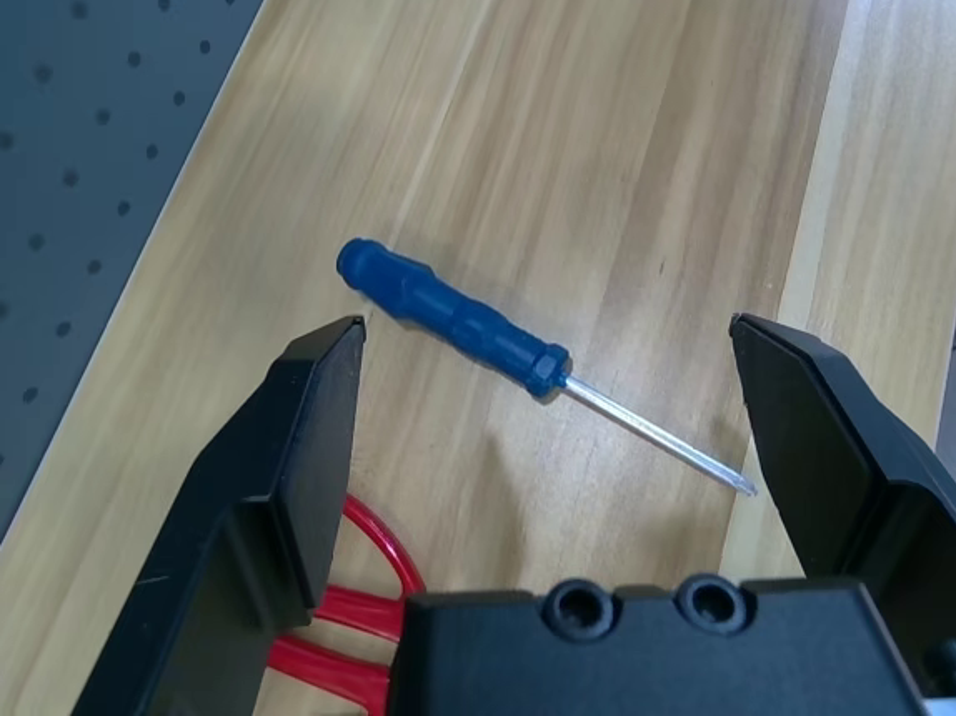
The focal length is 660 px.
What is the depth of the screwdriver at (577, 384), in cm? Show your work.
Actual span: about 15.4 cm
Edge pixels: (342, 253), (750, 481)
Span in pixels = sqrt((750 - 342)^2 + (481 - 253)^2) = 467 px
Distance from the camera = focal length * actual span / span in pixels = 660 * 15.4 / 467 = 21.8 cm
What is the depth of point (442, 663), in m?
0.056
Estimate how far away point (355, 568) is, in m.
0.217
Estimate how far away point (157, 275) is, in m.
0.247
